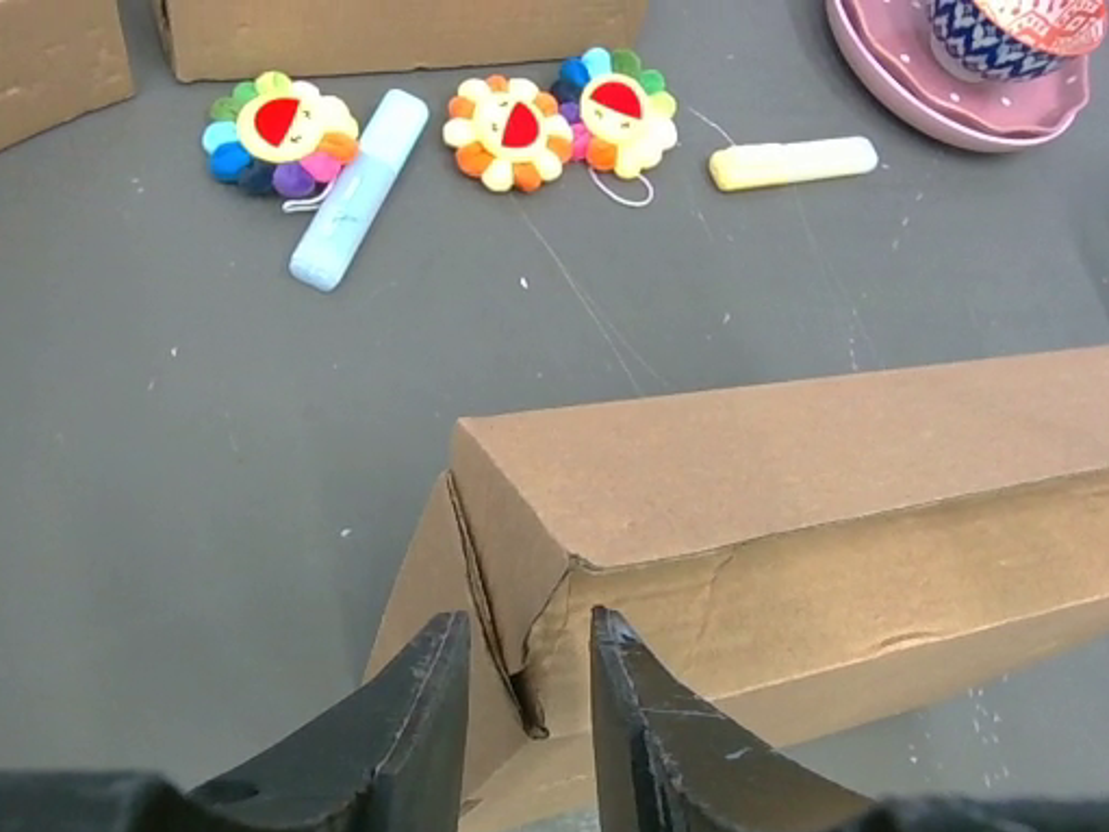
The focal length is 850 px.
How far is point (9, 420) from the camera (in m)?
0.33
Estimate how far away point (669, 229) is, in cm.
46.3
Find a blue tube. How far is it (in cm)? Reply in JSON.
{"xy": [333, 237], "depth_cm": 38.3}
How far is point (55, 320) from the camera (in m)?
0.35
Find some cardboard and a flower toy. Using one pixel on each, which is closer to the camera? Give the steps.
Cardboard: pixel (213, 38), depth: about 38.8 cm
Flower toy: pixel (506, 129), depth: about 42.8 cm
Depths: 38.8 < 42.8
Closer to the camera: cardboard
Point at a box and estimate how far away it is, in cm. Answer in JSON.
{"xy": [836, 552], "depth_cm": 18.7}
